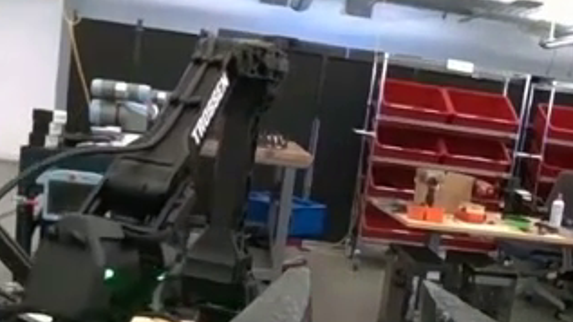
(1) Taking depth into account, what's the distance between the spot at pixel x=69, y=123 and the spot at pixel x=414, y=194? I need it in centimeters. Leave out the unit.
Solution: 196
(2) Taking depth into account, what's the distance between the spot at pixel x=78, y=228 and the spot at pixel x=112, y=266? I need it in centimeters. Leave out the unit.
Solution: 4
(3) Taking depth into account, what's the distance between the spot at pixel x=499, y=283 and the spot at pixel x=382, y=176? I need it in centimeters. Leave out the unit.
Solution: 113
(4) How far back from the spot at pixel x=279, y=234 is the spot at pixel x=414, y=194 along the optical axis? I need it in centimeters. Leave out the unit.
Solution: 52
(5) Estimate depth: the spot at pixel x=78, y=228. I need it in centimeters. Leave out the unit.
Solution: 44
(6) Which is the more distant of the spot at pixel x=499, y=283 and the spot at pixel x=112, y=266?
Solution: spot at pixel x=499, y=283
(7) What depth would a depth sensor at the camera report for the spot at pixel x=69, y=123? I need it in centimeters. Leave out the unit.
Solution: 306
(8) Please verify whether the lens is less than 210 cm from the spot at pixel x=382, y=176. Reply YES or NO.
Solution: NO
